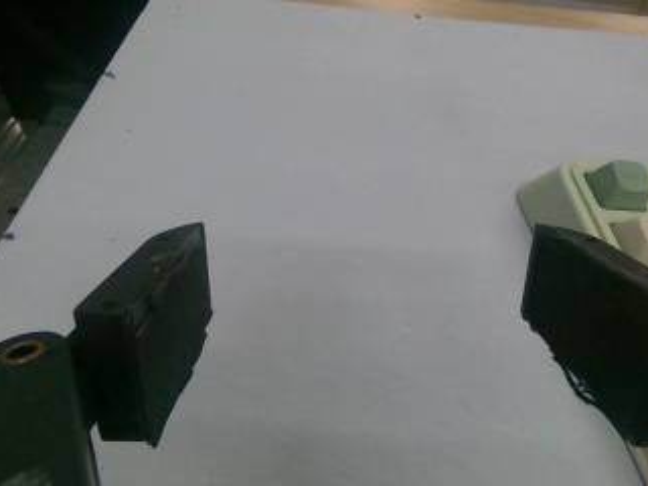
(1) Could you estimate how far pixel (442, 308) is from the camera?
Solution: Around 16.7 cm.
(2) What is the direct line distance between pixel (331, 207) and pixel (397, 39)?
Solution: About 18.1 cm apart.
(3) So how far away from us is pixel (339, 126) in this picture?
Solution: 23.7 cm or so.
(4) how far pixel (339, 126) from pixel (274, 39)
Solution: roughly 10.4 cm
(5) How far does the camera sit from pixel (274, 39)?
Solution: 29.5 cm.
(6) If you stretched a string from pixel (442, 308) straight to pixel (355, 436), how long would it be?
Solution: Roughly 6.0 cm in a straight line.
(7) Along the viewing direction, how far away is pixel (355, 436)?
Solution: 13.3 cm, roughly.
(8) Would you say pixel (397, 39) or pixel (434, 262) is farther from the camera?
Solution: Pixel (397, 39) is the more distant one.
